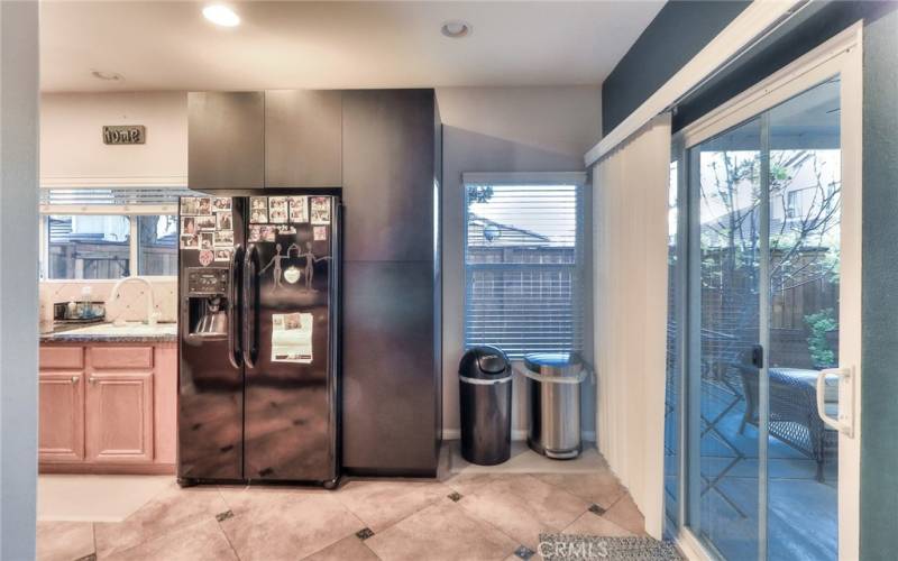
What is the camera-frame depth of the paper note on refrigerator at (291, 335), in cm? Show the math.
Opposite edges: (291, 312), (291, 363)
Physical size across the line of sight: about 31.4 cm
Apparent size = 363 - 312 = 51 px
Focal length: about 380 px
Depth = focal length * physical size / apparent size = 380 * 31.4 / 51 = 234.0 cm
